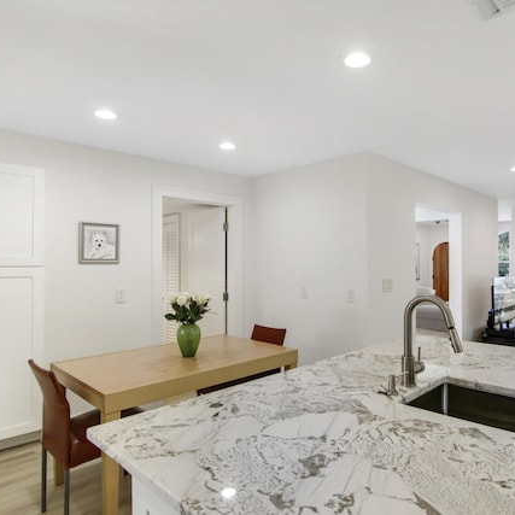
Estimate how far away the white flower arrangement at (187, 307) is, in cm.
271.5
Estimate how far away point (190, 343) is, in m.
2.676
